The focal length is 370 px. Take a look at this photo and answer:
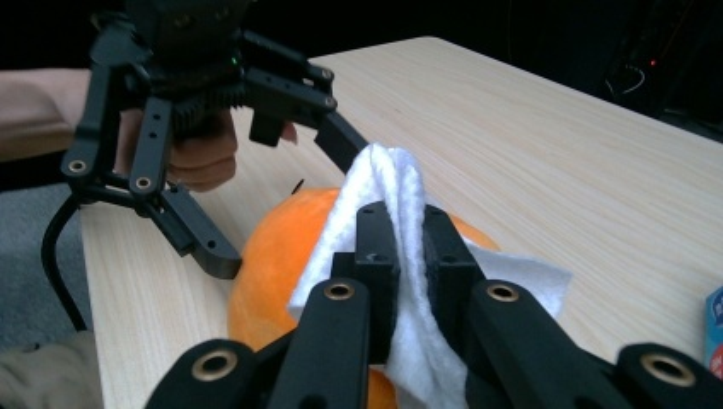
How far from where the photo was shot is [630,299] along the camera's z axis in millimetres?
249

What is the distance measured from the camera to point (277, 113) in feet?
0.66

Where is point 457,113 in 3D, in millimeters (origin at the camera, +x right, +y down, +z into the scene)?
(121, -114, 461)

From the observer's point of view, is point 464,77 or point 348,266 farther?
point 464,77

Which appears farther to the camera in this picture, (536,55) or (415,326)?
(536,55)

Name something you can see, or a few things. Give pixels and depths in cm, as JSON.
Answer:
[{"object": "fruit", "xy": [282, 256], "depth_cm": 11.8}, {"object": "wipe", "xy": [387, 186], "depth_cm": 11.5}]

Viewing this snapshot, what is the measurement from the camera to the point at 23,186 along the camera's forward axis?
1159 mm

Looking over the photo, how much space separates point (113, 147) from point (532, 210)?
11.93 inches

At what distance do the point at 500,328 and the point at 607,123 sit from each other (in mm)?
489

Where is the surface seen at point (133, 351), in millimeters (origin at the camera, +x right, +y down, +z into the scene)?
(-134, 87, 218)

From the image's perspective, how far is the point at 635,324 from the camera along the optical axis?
9.21 inches

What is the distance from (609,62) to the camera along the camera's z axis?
4.651 ft

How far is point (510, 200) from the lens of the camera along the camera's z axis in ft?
1.08

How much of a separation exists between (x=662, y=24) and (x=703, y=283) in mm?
1738

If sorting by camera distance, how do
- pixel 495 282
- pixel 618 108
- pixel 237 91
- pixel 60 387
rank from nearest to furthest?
pixel 495 282 < pixel 237 91 < pixel 60 387 < pixel 618 108

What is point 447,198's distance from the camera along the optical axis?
331 mm

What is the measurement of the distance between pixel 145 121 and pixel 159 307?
139 mm

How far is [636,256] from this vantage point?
0.28 m
